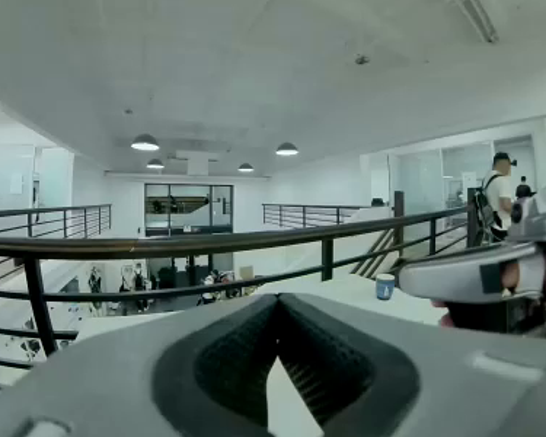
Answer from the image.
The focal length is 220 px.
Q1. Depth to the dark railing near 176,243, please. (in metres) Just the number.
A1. 0.88

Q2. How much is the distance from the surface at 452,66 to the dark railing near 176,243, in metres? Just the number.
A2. 5.07

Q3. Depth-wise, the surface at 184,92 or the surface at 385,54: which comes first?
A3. surface at 385,54

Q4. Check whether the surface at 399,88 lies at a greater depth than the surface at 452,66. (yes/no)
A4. Yes

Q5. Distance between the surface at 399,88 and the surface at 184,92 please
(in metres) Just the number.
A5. 4.51

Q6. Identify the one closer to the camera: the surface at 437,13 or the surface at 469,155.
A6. surface at 437,13

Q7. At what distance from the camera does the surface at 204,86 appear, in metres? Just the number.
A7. 3.91

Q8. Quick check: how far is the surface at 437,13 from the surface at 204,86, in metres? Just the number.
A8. 4.33

